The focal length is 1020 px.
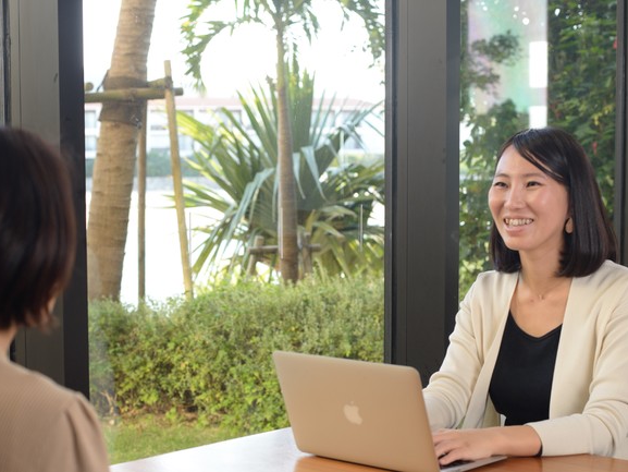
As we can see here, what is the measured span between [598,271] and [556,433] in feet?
1.74

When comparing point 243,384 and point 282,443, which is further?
point 243,384

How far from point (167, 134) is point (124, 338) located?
1.67 feet

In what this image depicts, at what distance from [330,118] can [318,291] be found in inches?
19.3

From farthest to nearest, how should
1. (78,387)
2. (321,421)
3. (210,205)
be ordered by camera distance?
(210,205) > (78,387) > (321,421)

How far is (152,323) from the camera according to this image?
2518 mm

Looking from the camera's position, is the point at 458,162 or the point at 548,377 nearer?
the point at 548,377

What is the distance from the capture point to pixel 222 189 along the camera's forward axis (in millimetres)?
2667

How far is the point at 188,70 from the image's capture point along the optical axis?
2.58 metres

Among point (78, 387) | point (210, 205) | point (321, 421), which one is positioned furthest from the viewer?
point (210, 205)

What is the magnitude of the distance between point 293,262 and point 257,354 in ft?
0.92

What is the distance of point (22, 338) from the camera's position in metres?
2.09

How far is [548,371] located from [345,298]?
0.83 m

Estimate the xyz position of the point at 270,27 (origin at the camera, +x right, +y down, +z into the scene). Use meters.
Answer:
(-0.12, -0.56, 2.75)

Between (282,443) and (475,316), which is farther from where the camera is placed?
(475,316)

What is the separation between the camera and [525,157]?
2292mm

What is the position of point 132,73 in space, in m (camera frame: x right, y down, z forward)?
(-0.44, -0.39, 2.45)

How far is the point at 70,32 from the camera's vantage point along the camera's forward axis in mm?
2062

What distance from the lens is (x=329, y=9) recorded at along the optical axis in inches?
113

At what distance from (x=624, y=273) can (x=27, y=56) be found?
136 cm

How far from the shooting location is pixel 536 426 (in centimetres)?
186

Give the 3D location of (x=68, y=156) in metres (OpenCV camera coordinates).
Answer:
(-0.50, -0.16, 2.08)

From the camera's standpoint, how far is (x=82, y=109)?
6.86ft
